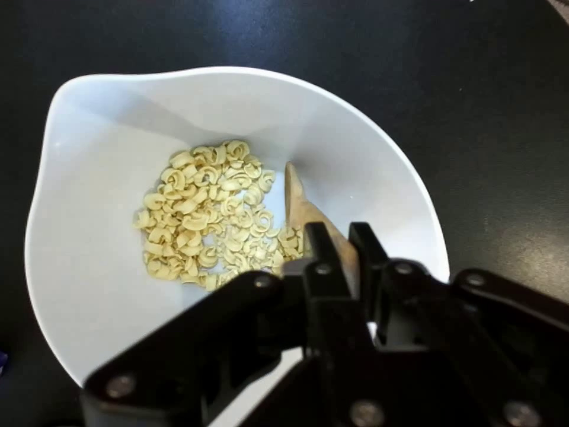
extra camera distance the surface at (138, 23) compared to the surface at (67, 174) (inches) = 4.2
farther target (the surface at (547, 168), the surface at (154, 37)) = surface at (547, 168)
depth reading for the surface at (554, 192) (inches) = 18.8
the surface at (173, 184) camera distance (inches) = 15.5
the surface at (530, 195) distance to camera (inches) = 18.8
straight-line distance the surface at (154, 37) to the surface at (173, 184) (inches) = 5.7
